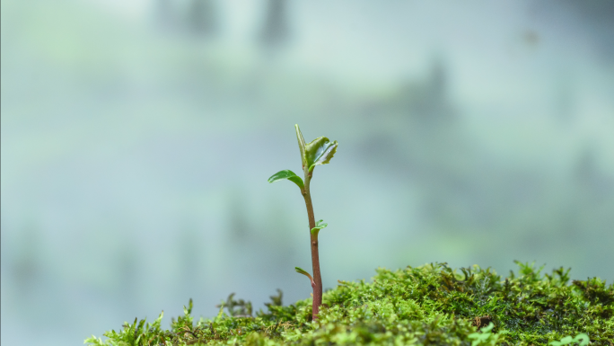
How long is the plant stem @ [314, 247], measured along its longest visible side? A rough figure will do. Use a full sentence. Lengthwise, the plant stem @ [314, 247] comes in at around 0.06 meters.
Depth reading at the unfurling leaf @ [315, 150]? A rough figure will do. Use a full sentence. In this image, the depth of the unfurling leaf @ [315, 150] is roughly 0.15 meters.
